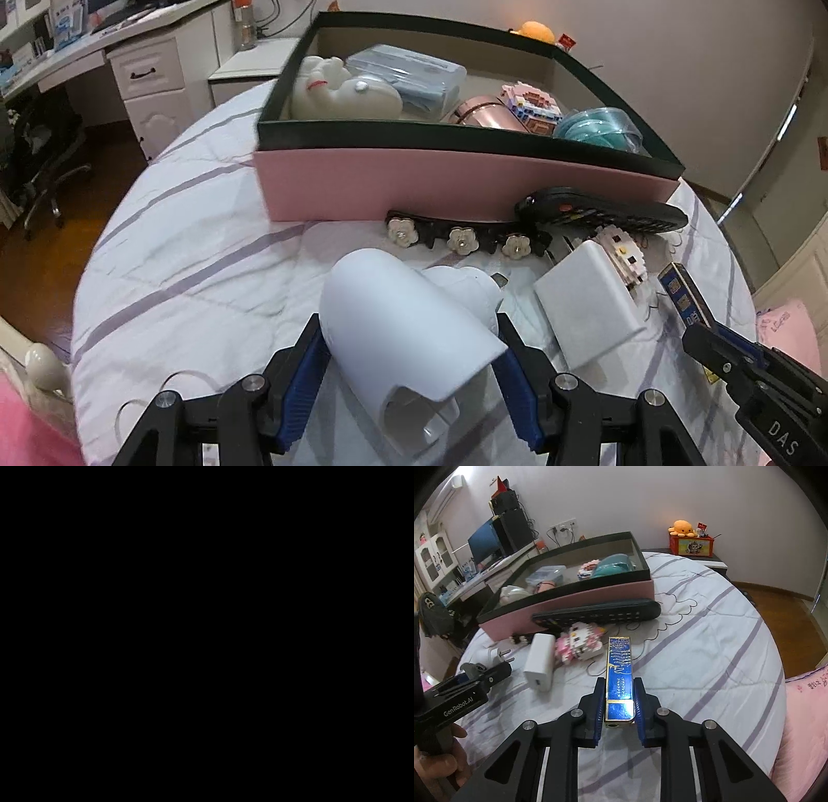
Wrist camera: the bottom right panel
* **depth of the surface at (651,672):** 5.6 in
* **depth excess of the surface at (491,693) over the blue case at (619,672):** 1.6 in
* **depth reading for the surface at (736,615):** 6.4 in
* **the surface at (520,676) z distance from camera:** 6.5 in
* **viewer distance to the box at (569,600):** 6.8 in
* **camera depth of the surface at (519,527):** 32.9 in
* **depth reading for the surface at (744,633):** 5.7 in
